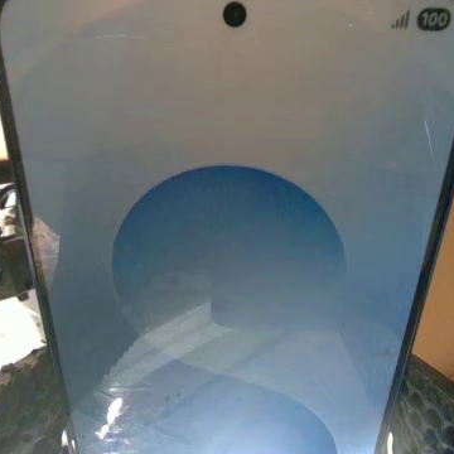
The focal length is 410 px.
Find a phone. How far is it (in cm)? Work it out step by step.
Position in the image: (238, 131)
Endpoints: (25, 227), (443, 227)
Span in pixels = 443 − 25 = 418 px
Real span ≈ 7.8 cm
Distance = focal length × real span / span in pixels = 410 × 7.8 / 418 = 7.7 cm
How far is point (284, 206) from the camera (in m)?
0.074
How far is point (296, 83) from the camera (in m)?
0.066
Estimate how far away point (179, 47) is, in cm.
6.5
